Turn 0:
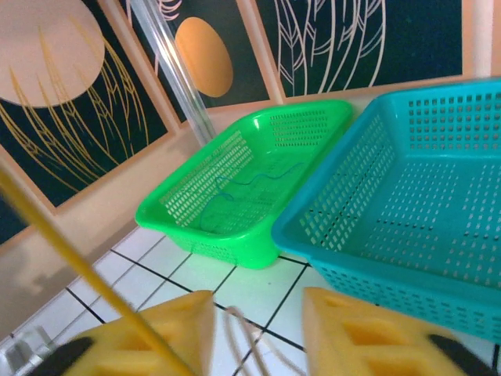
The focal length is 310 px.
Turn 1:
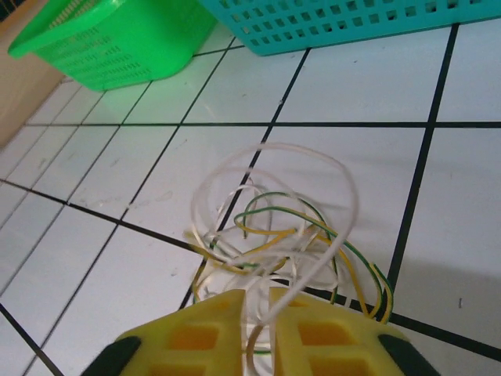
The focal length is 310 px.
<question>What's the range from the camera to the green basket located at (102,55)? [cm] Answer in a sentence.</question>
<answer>The range from the camera to the green basket located at (102,55) is 32.0 cm.</answer>
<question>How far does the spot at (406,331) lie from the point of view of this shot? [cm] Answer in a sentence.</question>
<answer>The spot at (406,331) has a depth from the camera of 11.8 cm.</answer>
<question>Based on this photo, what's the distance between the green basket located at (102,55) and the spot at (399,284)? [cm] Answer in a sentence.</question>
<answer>A string stretched from the green basket located at (102,55) to the spot at (399,284) would measure 34.2 cm.</answer>
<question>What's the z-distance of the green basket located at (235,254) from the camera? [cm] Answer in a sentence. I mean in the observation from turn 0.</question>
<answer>The green basket located at (235,254) is at a depth of 39.9 cm.</answer>
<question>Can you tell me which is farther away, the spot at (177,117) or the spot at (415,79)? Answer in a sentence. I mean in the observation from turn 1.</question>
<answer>Checking the spot at (177,117) against the spot at (415,79), the farther from the camera turns out to be the spot at (177,117).</answer>
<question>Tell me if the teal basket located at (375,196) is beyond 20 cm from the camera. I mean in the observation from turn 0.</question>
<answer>yes</answer>
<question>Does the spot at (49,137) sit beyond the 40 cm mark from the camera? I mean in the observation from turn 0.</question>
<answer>yes</answer>
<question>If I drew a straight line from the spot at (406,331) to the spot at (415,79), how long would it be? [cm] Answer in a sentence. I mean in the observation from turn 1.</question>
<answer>From the spot at (406,331) to the spot at (415,79) it is 14.0 cm.</answer>
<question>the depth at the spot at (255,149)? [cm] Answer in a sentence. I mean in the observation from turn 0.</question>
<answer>Measured from the camera, the spot at (255,149) is 69.0 cm away.</answer>
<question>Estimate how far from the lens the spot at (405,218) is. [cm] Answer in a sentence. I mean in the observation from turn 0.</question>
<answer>From the lens, the spot at (405,218) is about 40.0 cm away.</answer>
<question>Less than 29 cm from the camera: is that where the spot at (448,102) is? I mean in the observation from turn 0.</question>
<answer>no</answer>
